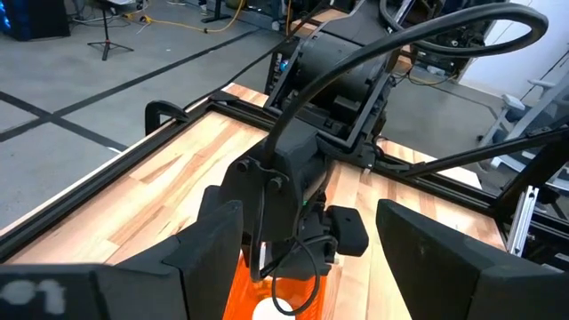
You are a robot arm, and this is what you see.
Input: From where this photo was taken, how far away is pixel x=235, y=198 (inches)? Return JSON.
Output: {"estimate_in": 7.9}
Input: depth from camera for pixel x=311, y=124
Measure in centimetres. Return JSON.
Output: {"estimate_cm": 21.8}
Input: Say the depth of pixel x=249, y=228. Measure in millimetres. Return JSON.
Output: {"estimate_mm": 204}
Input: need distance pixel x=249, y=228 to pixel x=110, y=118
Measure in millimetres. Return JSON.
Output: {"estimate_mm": 2133}
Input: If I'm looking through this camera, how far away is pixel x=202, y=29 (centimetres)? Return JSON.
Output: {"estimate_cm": 399.6}
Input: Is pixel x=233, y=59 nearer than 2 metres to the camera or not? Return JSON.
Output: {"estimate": false}
